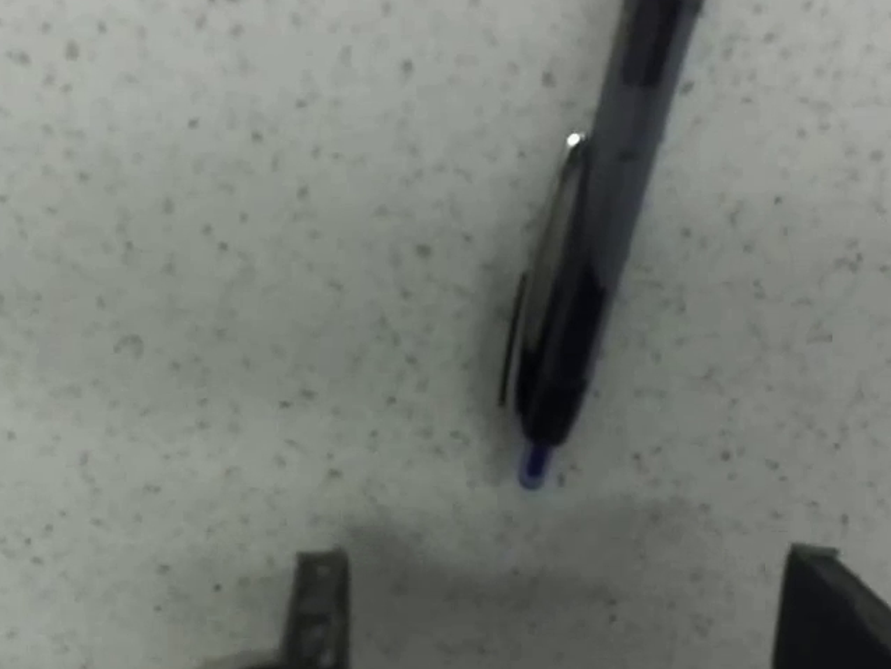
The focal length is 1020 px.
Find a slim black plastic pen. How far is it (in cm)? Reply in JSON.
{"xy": [570, 275], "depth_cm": 16.0}
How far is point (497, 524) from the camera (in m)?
0.19
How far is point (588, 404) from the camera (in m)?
0.18
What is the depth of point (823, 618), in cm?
14.9
